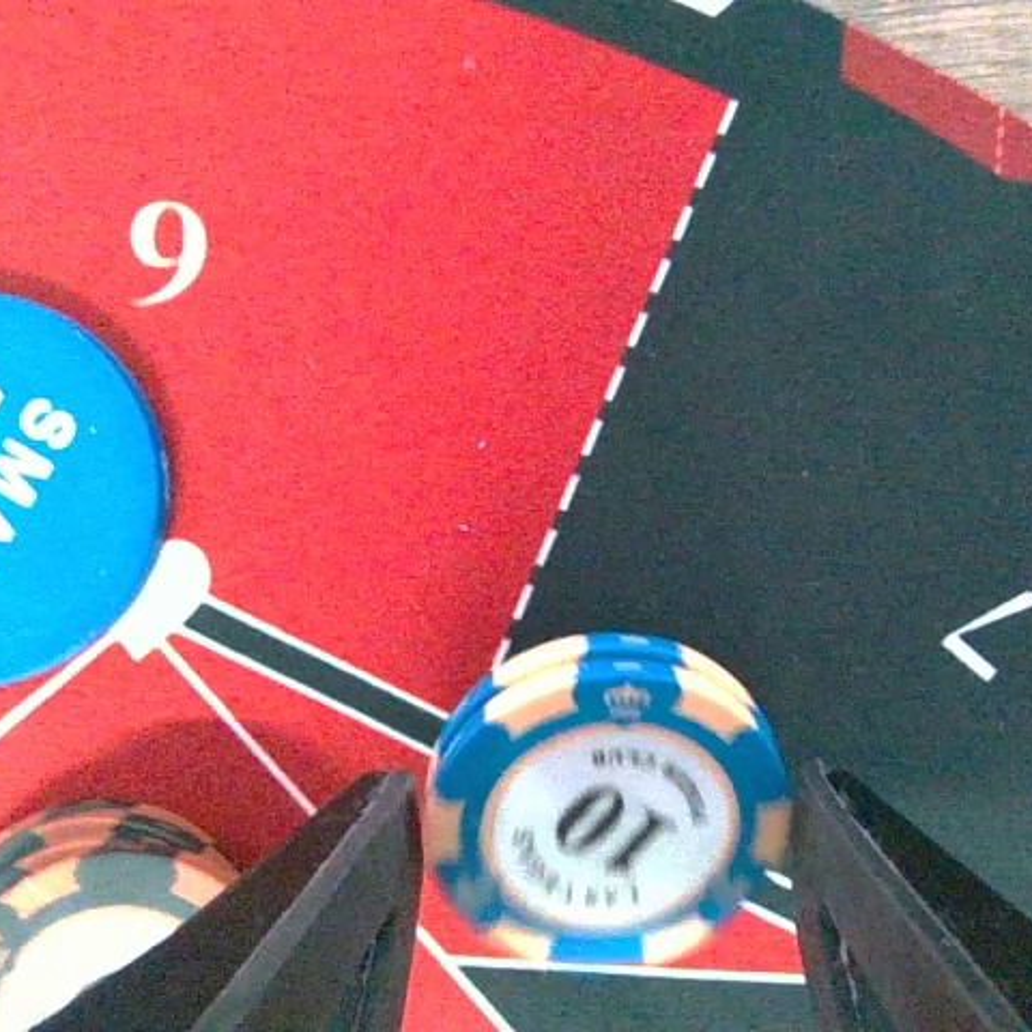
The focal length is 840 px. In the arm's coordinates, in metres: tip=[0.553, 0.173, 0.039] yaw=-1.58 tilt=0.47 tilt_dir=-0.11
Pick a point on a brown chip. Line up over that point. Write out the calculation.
Brown chip: pixel (59, 906)
Spot straight below the gripper: (604, 816)
Error right in the picture ≈ -0.062 m
Error up in the picture ≈ -0.010 m
Picture right, in the arm's axes = (cos(yaw), sin(yaw)) = (cos(-1.58), sin(-1.58)) = (-0.009, -1.000)
Picture up, in the arm's axes = (-sin(yaw), cos(yaw)) = (1.000, -0.009)
Move = error right × picture right + error up × picture up = -0.062 × (-0.009, -1.000) + (-0.010) × (1.000, -0.009) = (-0.009, 0.062) m
Goal = tip + move = (0.553, 0.173) + (-0.009, 0.062) = (0.544, 0.235) m
Length of the move = √((-0.009)² + 0.062²) = 0.063 m
Already lined up (within 0.02 m)? 0.063 ≥ 0.02, so no
